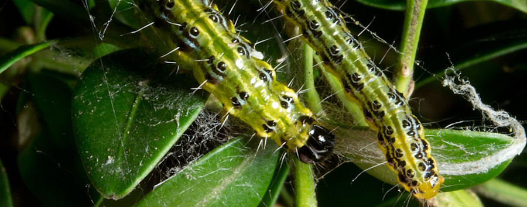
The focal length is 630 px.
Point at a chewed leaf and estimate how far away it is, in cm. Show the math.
Position in the image: (448, 152)
Opposite edges: (337, 149), (518, 152)
Apparent size = √((518 − 337)² + (152 − 149)²) = 181 px
True size ≈ 1.5 cm
Depth = focal length × true size / apparent size = 630 × 1.5 / 181 = 5.2 cm
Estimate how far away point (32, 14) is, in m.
0.07
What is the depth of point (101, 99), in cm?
5.1
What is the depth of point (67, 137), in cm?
6.0
